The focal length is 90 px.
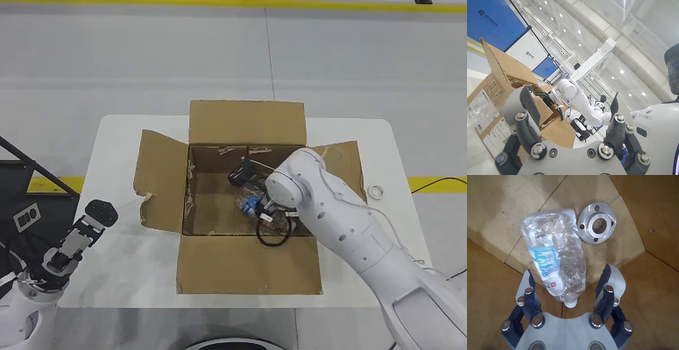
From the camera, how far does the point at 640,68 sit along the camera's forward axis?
14.759 feet

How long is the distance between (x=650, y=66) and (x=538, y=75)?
5.406 metres

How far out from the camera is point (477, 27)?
4.965 feet

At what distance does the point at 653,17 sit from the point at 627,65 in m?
2.436

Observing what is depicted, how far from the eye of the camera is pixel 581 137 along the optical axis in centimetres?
281.9

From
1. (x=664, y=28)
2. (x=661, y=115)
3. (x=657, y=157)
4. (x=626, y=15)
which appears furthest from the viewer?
(x=626, y=15)

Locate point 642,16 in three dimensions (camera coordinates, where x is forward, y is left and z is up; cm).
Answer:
(358.4, -291.8, 296.9)

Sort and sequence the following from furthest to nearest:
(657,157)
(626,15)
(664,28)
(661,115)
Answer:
(626,15) → (664,28) → (661,115) → (657,157)

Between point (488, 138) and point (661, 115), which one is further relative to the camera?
point (661, 115)

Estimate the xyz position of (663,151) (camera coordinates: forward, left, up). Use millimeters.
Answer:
(227, -258, -180)

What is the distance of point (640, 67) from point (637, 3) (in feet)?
8.868

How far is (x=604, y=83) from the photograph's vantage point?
712.4 cm

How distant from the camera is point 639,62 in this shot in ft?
14.454

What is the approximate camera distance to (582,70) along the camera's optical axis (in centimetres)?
557.5

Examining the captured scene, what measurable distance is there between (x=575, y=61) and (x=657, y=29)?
16.201ft

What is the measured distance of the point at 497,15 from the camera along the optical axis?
158.0cm

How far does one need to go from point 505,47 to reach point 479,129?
2.651 meters

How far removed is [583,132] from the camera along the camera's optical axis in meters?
2.780

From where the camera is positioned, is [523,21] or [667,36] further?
[667,36]

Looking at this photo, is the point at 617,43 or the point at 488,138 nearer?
the point at 488,138

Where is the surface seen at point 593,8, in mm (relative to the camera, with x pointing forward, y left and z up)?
(4783, -1101, 4233)

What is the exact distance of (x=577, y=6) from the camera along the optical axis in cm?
495.3

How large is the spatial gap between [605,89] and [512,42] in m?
6.493
